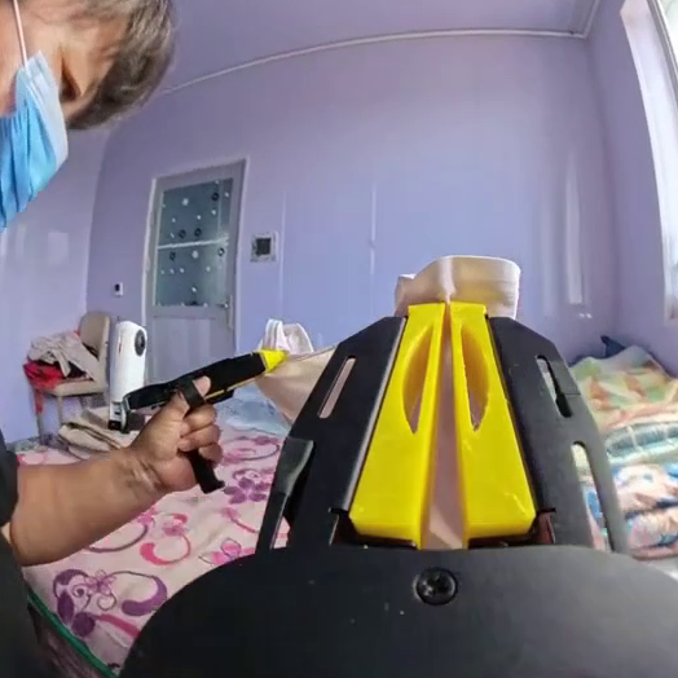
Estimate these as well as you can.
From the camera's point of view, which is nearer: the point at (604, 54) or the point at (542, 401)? The point at (542, 401).
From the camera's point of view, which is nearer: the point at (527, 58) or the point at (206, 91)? The point at (527, 58).
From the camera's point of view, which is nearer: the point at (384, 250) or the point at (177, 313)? The point at (384, 250).
